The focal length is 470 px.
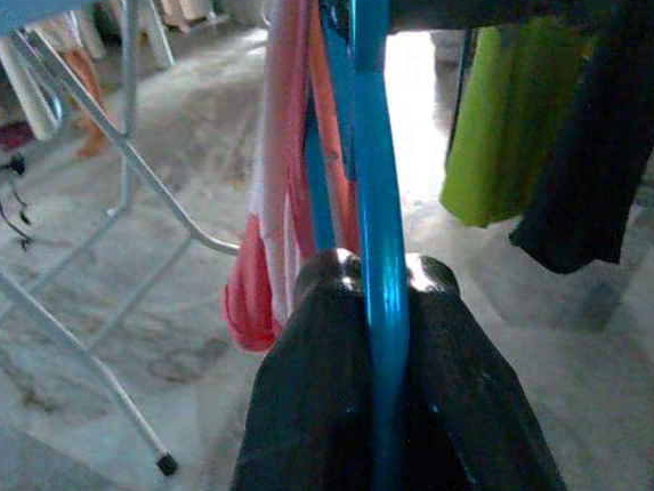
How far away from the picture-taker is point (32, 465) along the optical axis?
31.21 inches

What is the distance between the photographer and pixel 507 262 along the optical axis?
3.485 ft

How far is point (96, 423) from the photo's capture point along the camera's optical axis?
2.742 feet

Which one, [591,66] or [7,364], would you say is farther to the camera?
[7,364]

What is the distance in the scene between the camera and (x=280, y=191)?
16.4cm

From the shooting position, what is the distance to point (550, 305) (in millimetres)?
966

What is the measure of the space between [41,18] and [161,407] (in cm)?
70.0

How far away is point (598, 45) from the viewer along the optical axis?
677 millimetres

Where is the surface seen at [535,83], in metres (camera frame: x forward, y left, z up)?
(0.794, -0.367, 0.284)

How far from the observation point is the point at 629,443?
30.01 inches

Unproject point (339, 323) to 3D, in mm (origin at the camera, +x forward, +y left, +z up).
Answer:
(65, -2, -11)

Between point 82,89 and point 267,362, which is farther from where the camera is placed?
point 82,89

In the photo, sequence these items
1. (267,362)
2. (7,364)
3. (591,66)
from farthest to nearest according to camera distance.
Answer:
(7,364)
(591,66)
(267,362)

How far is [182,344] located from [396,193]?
94.2 centimetres

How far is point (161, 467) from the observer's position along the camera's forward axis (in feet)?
2.475

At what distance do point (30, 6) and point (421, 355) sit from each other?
36.7cm

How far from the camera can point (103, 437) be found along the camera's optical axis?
0.816m

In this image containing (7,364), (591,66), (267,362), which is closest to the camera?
(267,362)

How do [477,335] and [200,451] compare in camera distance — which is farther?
[200,451]

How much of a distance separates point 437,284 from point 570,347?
958mm

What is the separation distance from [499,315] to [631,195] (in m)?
0.337

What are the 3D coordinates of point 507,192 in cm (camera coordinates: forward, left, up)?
(92.4, -36.6, 10.8)

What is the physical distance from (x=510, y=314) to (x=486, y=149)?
0.354 m
